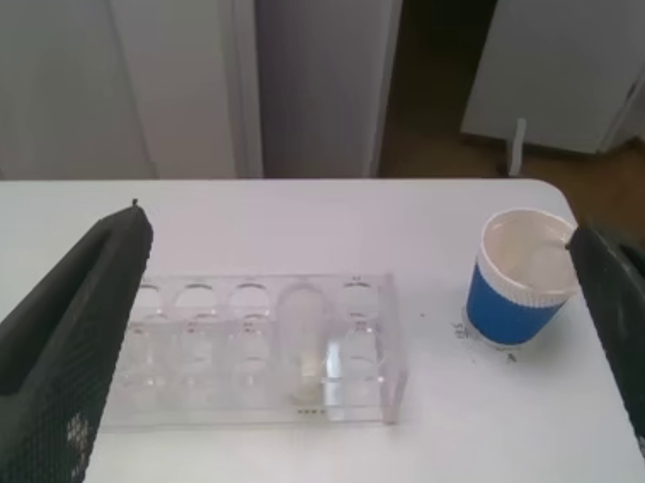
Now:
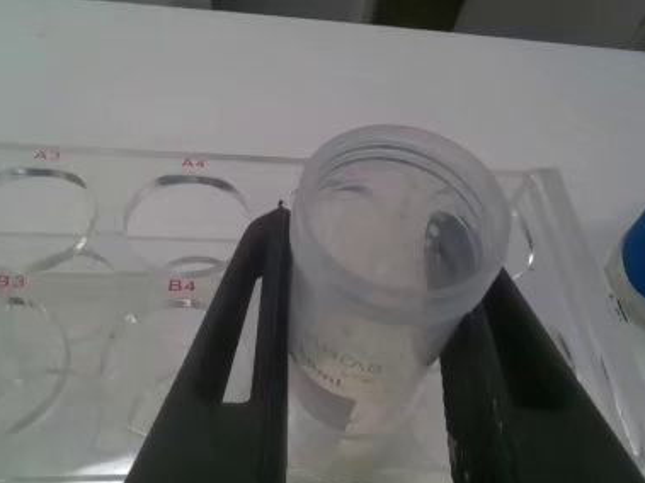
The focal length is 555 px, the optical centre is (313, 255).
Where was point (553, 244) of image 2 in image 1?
[388, 304]
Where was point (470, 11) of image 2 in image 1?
[482, 94]
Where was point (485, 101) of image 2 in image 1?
[408, 222]
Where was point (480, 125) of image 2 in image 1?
[403, 236]
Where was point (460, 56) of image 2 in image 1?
[396, 196]
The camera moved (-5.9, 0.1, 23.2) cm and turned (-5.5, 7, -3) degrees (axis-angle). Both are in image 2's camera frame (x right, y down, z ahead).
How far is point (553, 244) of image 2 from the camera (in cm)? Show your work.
In image 1: (388, 304)
Lens distortion: small
Corrected for the turn = (388, 304) rotated by (5.5, -7, 3) degrees = (318, 252)
Shift in x = 318 − 553 = -235 px
Pixels from centre = 318 − 313 = 5 px
Depth = (focal length × move right − pixels from centre × move ahead) ÷ shift = (555 × (-5.9) − 5 × 23.2) ÷ (-235) = (-3274.5 − 116) ÷ (-235) = -3390.5 ÷ (-235) = 14.4 cm
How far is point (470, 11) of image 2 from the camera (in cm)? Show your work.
In image 1: (482, 94)
Lens distortion: small
Corrected for the turn = (482, 94) rotated by (5.5, -7, 3) degrees = (424, 48)
Shift in x = 424 − 470 = -46 px
Pixels from centre = 424 − 313 = 111 px
Depth = (focal length × move right − pixels from centre × move ahead) ÷ shift = (555 × (-5.9) − 111 × 23.2) ÷ (-46) = (-3274.5 − 2575.2) ÷ (-46) = -5849.7 ÷ (-46) = 127.2 cm
